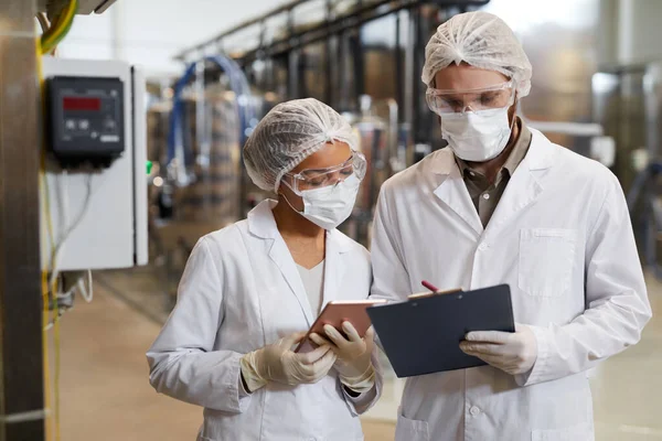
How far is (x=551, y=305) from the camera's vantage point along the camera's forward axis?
157cm

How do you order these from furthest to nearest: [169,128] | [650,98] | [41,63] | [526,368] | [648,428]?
[650,98] > [169,128] > [648,428] > [526,368] > [41,63]

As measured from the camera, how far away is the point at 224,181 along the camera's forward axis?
249 inches

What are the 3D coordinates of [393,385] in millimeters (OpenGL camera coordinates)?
(356, -941, -4355)

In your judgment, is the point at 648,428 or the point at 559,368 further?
the point at 648,428

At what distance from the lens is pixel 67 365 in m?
4.89

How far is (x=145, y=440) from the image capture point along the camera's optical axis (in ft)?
11.7

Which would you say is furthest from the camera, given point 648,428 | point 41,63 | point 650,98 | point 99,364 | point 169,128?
point 650,98

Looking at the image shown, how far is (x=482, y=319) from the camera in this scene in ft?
4.66

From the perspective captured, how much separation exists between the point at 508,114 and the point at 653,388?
323 centimetres

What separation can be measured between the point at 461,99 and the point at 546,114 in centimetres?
396

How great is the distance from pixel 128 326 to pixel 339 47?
2829 mm

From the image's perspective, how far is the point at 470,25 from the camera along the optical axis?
1.68 metres

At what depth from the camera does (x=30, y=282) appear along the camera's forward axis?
95 centimetres

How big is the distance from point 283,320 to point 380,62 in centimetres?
464

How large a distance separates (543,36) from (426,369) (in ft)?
13.8

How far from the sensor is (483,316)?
4.65ft

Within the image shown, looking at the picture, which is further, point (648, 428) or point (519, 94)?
point (648, 428)

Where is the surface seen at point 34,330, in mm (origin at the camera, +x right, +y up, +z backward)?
(-371, -137, -955)

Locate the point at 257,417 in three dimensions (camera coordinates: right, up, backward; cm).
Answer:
(-15, -40, -157)

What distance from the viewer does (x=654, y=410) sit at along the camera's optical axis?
155 inches

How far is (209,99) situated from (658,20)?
20.1ft

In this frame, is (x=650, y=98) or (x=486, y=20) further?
(x=650, y=98)
